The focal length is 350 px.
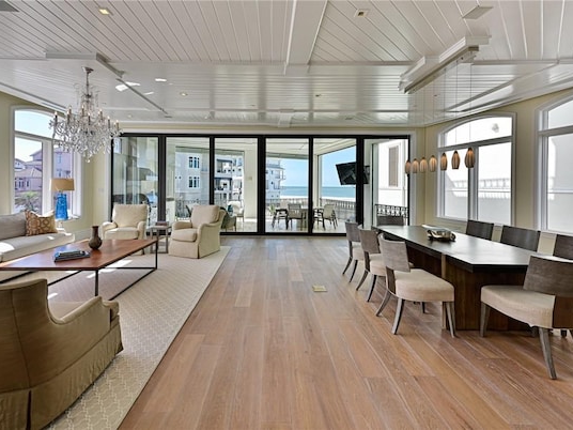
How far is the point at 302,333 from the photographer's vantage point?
3.17 metres

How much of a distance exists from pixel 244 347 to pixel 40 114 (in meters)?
7.19

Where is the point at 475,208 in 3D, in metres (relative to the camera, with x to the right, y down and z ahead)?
(4.18, -0.15, 7.94)

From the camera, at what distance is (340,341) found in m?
3.01

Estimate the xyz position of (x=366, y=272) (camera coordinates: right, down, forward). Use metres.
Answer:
(1.02, 0.73, 4.51)

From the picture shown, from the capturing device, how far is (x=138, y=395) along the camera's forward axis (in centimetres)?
213

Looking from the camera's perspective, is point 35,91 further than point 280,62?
Yes

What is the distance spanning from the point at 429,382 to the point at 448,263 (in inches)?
53.3

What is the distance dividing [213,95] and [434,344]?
5165 mm

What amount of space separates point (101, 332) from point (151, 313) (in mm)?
1310

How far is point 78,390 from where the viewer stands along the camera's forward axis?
78.5 inches

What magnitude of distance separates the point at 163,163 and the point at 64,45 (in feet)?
17.6

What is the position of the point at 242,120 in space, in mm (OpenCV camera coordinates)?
(-1083, -2292, 8362)

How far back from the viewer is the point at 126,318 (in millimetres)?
3392

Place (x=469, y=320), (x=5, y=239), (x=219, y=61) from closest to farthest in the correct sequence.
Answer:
1. (x=469, y=320)
2. (x=219, y=61)
3. (x=5, y=239)

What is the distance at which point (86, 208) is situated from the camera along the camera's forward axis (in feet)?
28.5

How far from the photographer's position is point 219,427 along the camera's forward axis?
189 centimetres

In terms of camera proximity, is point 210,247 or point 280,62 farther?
point 210,247

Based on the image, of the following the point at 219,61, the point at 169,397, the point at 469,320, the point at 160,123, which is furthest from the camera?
the point at 160,123

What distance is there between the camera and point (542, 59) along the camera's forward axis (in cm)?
451

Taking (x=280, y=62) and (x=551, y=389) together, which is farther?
(x=280, y=62)

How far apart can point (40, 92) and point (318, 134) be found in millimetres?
6195

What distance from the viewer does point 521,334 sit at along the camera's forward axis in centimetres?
330
